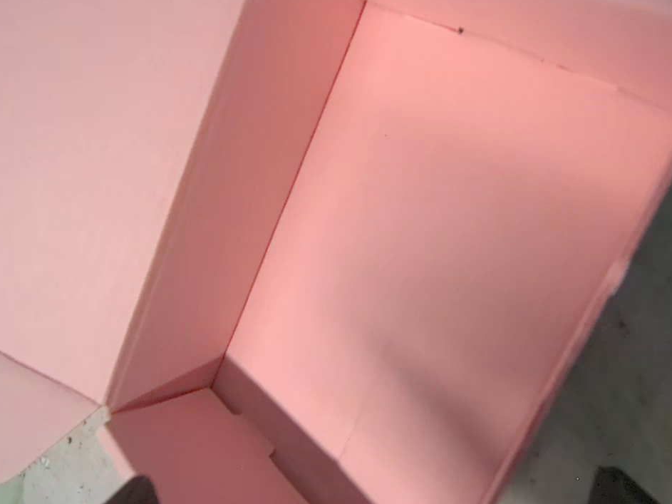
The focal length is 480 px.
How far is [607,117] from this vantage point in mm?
111

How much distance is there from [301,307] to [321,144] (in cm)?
5.1

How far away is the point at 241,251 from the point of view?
164mm

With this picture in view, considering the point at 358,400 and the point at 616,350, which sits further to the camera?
the point at 358,400

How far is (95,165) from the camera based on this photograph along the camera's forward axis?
14.0cm

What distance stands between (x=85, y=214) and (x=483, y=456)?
12.6 centimetres

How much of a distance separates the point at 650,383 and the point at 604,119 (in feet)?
0.20

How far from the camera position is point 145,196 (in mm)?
140

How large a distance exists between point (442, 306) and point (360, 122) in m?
0.06

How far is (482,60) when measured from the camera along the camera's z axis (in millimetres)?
129

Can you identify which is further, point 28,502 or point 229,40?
point 28,502

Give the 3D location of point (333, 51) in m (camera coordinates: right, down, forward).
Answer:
(0.000, -0.060, 0.151)

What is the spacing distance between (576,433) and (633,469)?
14 mm

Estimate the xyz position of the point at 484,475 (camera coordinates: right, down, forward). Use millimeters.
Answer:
(39, 54, 126)

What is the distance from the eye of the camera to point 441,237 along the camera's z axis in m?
0.14

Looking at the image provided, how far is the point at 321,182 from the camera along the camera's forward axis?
0.16 meters

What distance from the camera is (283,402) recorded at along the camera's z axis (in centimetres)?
16.5

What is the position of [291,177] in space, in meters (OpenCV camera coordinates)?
(-0.014, -0.024, 0.164)

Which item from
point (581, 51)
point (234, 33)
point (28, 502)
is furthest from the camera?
point (28, 502)

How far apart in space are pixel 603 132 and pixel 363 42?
7.7 centimetres

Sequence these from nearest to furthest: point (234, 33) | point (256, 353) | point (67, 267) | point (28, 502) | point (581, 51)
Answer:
point (581, 51) < point (234, 33) < point (67, 267) < point (256, 353) < point (28, 502)

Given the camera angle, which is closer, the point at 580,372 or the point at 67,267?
the point at 580,372

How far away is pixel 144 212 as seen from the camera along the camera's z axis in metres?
0.14
